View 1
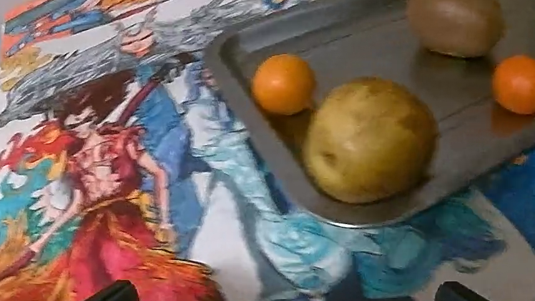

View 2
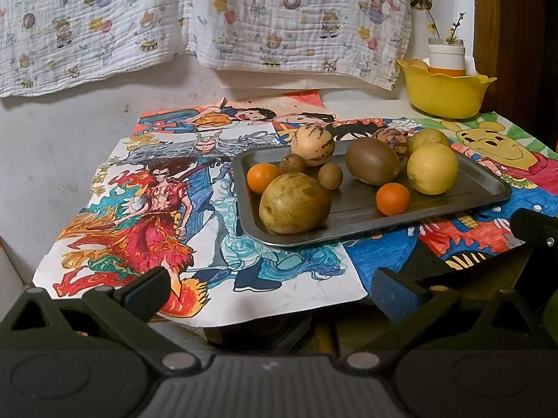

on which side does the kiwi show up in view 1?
Right
